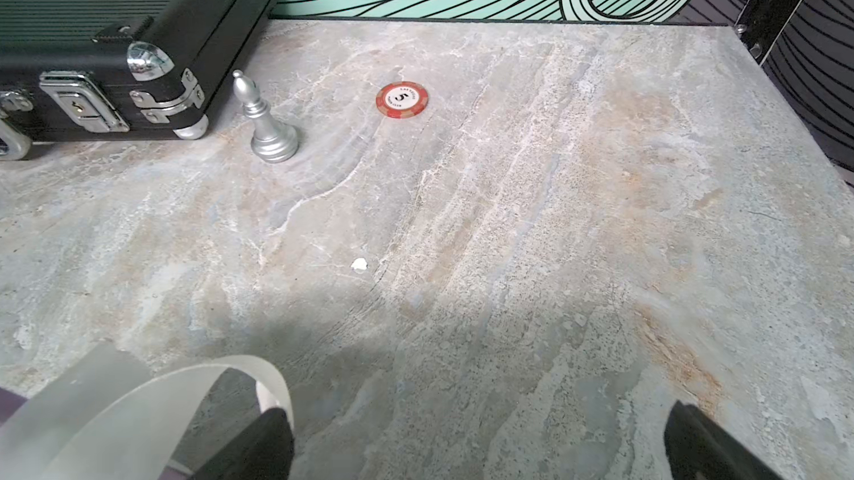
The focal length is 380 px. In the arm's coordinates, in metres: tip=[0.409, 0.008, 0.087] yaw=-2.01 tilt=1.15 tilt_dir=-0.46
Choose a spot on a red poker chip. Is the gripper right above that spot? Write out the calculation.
Red poker chip: pixel (401, 100)
Going straight down, the gripper lands at: (462, 478)
Offset right in the image ≈ -0.055 m
Offset up in the image ≈ 0.238 m
Image right, in the arm's axes = (cos(yaw), sin(yaw)) = (cos(-2.01), sin(-2.01)) = (-0.425, -0.905)
Image up, in the arm's axes = (-sin(yaw), cos(yaw)) = (0.905, -0.425)
Move = offset right × image right + offset up × image up = -0.055 × (-0.425, -0.905) + 0.238 × (0.905, -0.425) = (0.239, -0.051) m
New position = tip + move = (0.409, 0.008) + (0.239, -0.051) = (0.648, -0.043) m
Length of the move = √(0.239² + (-0.051)²) = 0.244 m
Lined up (within 0.02 m)? 0.244 ≥ 0.02, so no
